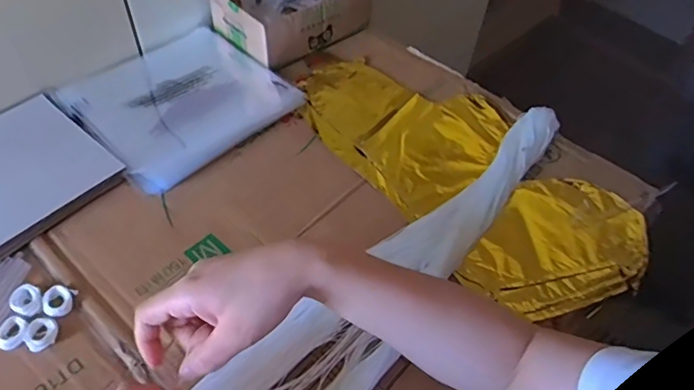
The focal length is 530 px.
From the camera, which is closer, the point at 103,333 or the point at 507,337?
the point at 507,337

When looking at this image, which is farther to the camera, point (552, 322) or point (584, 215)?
point (584, 215)

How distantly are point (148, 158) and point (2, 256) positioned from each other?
0.165m

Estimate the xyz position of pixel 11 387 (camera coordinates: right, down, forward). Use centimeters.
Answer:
(-26.9, 15.4, 42.3)

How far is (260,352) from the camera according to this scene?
438 mm

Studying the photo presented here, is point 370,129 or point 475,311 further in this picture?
point 370,129

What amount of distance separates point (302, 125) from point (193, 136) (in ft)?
0.415

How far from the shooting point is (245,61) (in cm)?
71.9

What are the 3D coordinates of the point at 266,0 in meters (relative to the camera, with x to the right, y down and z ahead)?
(-0.116, -0.279, 0.757)

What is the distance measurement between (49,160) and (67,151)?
2.0 cm

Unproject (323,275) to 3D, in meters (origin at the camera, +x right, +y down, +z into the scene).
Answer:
(-0.015, 0.051, 0.336)

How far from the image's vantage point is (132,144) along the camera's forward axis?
57.8cm

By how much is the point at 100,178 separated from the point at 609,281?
54.4cm

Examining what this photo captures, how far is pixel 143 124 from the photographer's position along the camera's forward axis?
1.974 ft

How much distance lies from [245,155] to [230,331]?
12.27 inches

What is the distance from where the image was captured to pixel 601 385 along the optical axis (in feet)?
1.131

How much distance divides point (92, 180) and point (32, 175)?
65 mm

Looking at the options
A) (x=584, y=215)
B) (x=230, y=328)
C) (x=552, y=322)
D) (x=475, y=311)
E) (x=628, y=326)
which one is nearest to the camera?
(x=230, y=328)

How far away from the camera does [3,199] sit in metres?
0.530

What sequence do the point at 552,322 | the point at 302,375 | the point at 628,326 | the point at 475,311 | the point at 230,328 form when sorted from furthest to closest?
the point at 628,326 > the point at 552,322 > the point at 302,375 > the point at 475,311 > the point at 230,328

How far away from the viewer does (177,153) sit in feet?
1.918

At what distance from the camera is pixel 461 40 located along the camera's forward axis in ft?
4.247

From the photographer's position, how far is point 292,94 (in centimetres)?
64.8
